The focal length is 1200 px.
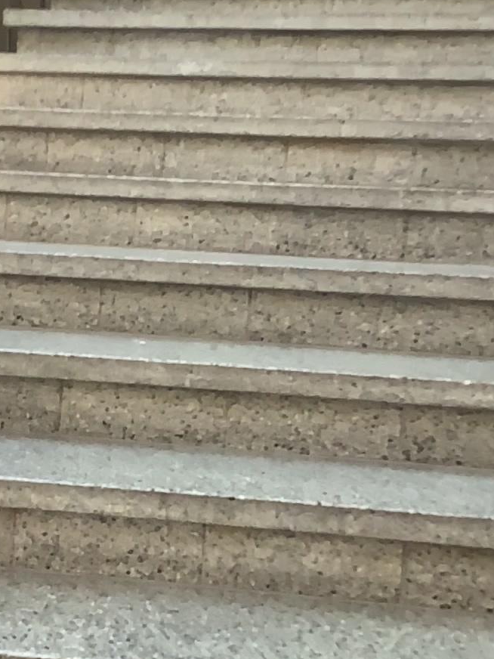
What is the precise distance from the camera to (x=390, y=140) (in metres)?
2.92

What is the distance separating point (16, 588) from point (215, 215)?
1158mm

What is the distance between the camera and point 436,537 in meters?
1.82

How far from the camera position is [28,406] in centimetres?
218

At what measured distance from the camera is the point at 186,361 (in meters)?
2.20

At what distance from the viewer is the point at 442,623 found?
1805 mm

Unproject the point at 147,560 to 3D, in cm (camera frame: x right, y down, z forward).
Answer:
(-15, 36, 185)

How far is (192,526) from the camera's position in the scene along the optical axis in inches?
73.0

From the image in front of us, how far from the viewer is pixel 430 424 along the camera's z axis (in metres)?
2.12

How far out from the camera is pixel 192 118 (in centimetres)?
311

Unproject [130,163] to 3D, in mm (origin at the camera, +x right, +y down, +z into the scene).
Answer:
(-285, -404, 2919)

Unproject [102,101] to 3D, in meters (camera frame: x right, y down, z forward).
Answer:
(-0.39, -0.61, 3.22)

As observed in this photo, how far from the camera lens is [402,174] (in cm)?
278
